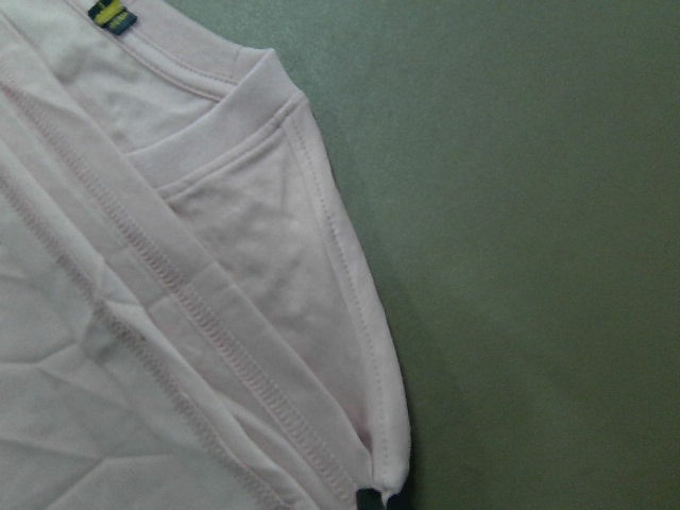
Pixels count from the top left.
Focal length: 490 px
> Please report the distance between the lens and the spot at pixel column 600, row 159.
approximately 6.5 inches
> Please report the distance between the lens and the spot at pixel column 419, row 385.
approximately 6.2 inches
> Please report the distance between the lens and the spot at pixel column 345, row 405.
approximately 6.2 inches
